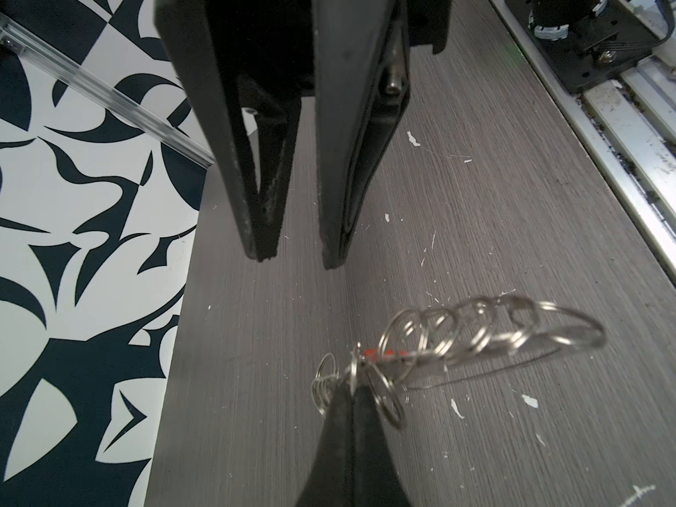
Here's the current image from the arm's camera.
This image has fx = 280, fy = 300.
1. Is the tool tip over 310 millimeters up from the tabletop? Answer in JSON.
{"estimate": false}
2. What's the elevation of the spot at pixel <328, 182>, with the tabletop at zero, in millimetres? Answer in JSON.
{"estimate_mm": 241}
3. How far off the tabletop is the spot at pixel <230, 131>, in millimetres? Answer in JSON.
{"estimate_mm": 262}
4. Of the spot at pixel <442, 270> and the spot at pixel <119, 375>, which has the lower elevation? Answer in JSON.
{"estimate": "spot at pixel <442, 270>"}
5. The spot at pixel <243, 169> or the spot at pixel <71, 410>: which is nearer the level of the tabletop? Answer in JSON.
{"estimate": "spot at pixel <71, 410>"}
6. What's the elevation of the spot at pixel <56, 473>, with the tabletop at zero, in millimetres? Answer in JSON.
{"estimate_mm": 111}
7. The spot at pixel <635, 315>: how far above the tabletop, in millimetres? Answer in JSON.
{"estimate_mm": 0}
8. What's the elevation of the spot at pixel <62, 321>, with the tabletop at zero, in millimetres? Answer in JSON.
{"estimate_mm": 165}
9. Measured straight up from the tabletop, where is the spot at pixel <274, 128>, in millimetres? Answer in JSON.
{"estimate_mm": 239}
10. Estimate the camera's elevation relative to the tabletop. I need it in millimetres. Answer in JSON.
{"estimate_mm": 297}
